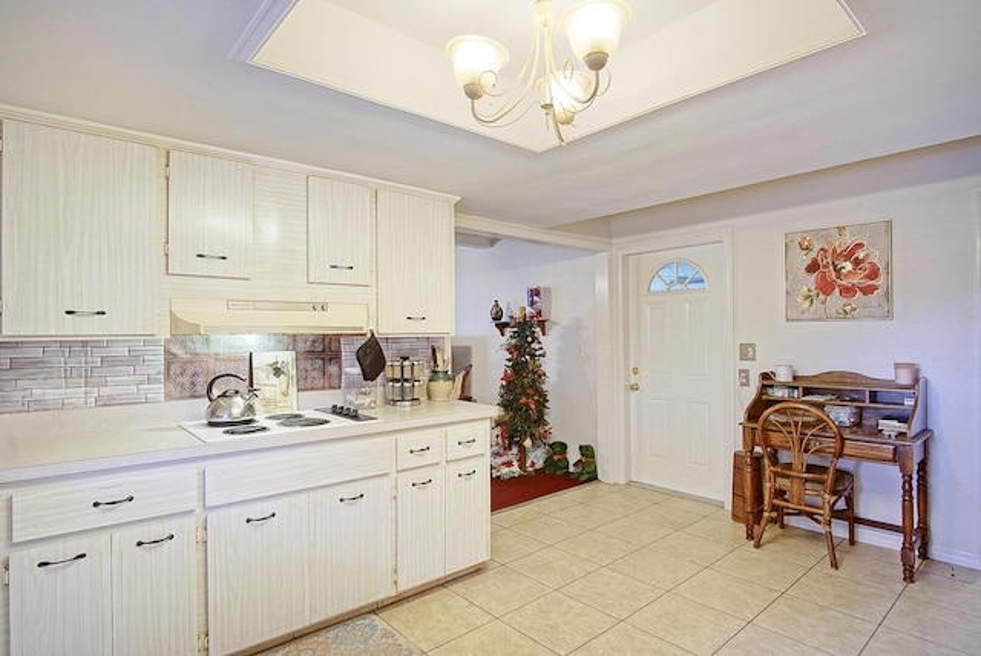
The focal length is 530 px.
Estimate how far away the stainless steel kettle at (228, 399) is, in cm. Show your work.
Edge pixels: (230, 372), (230, 425)
Real size: about 24.8 cm
Size in the image = 425 - 372 = 53 px
Distance = focal length * real size / size in the image = 530 * 24.8 / 53 = 248.0 cm
